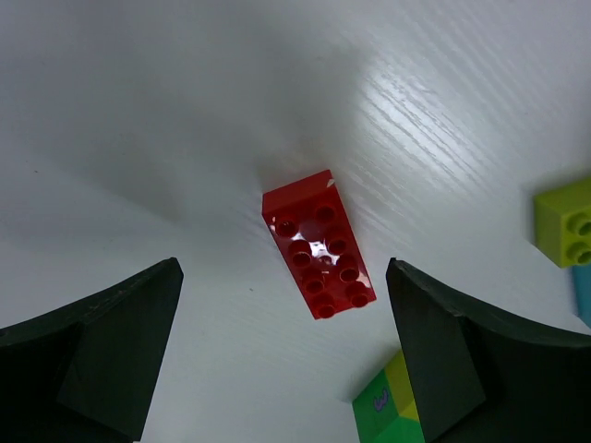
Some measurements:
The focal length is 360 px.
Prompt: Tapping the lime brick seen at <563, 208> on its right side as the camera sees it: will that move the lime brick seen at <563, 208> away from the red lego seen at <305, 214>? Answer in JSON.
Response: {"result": "no"}

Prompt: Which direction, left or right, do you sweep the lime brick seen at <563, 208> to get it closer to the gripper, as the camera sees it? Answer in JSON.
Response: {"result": "left"}

